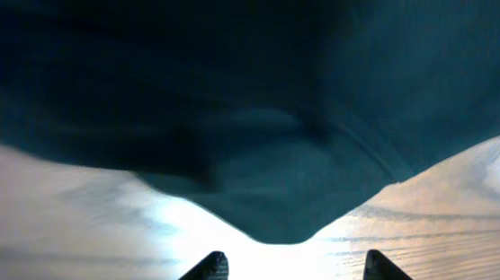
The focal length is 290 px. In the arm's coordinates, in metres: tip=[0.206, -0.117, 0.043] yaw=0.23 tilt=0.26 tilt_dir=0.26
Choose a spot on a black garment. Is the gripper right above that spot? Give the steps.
Black garment: pixel (292, 102)
Spot straight below the gripper: (258, 180)
Gap right in the image ≈ 0.016 m
Gap up in the image ≈ 0.039 m
Image right, in the arm's axes = (cos(yaw), sin(yaw)) = (cos(0.23), sin(0.23)) = (0.974, 0.228)
Image up, in the arm's axes = (-sin(yaw), cos(yaw)) = (-0.228, 0.974)
Move = gap right × image right + gap up × image up = 0.016 × (0.974, 0.228) + 0.039 × (-0.228, 0.974) = (0.007, 0.042) m
Goal = tip + move = (0.206, -0.117) + (0.007, 0.042) = (0.213, -0.075) m
Distance to move = √(0.007² + 0.042²) = 0.043 m
Lined up (within 0.02 m)? 0.043 ≥ 0.02, so no
